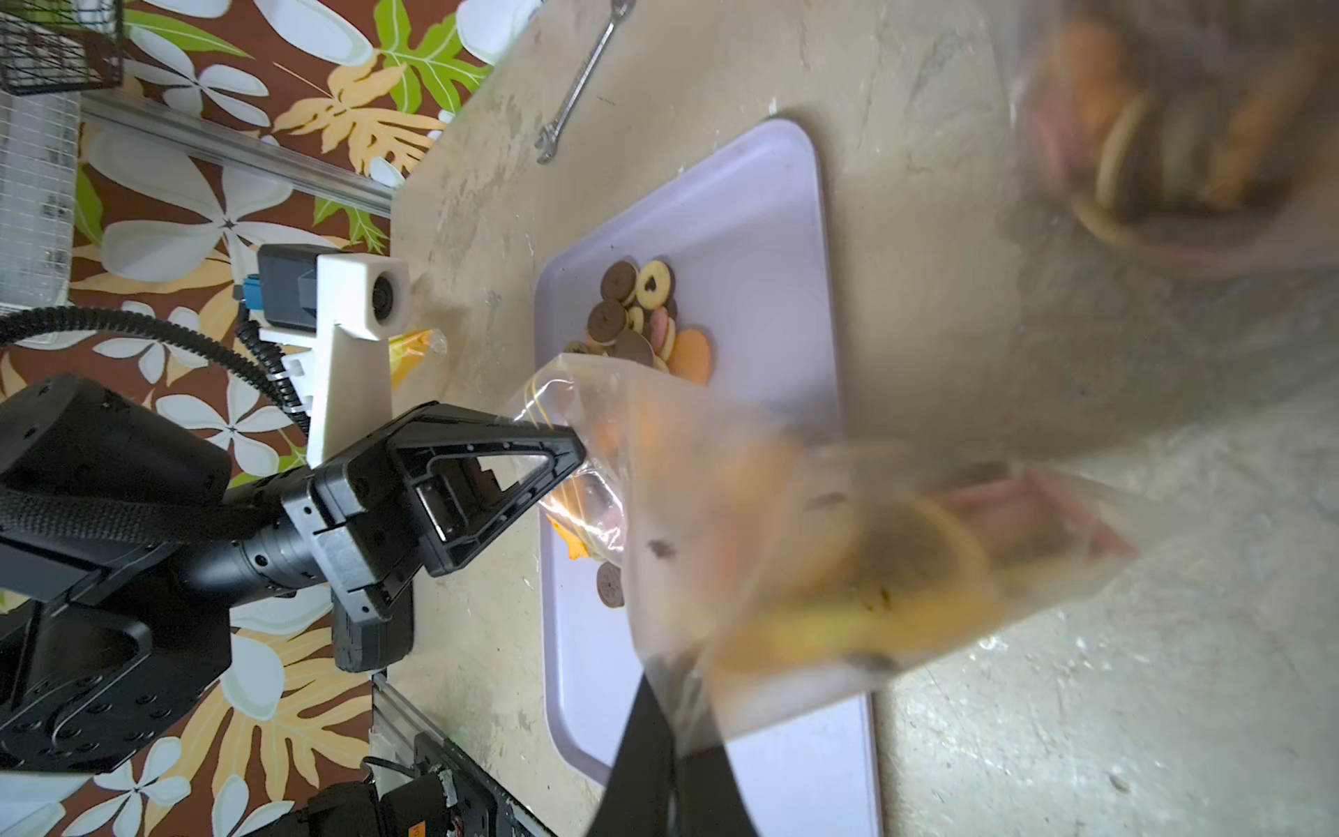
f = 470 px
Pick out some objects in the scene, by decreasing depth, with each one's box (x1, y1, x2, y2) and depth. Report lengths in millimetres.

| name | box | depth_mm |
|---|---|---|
| metal wrench | [535, 0, 635, 165] | 432 |
| brown round cookie | [596, 562, 625, 609] | 340 |
| brown round cookie | [600, 260, 638, 306] | 336 |
| brown round cookie | [587, 300, 628, 345] | 327 |
| brown round cookie | [611, 329, 655, 367] | 302 |
| orange cookie | [668, 329, 713, 385] | 290 |
| light purple tray | [535, 119, 881, 837] | 279 |

